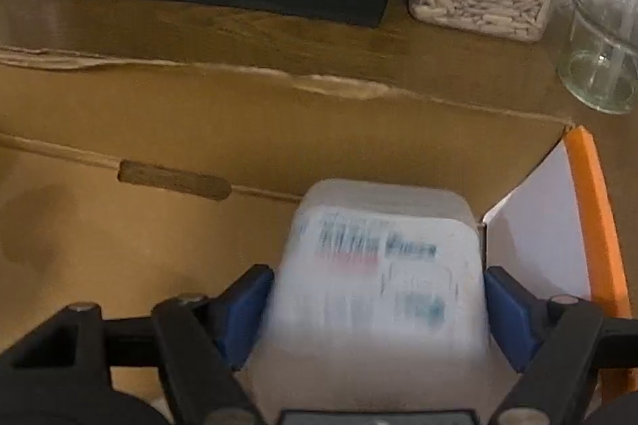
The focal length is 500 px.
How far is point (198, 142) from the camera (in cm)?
20.1
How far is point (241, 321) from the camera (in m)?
0.106
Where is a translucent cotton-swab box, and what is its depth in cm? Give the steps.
Location: (378, 277)
Edges: (269, 300), (484, 297)
Size in the image = √((484 - 269)² + (300 - 297)²) = 215 px
Real size ≈ 5.4 cm
Distance from the camera = focal length · real size / size in the image = 500 · 5.4 / 215 = 12.6 cm
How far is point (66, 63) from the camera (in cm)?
17.6
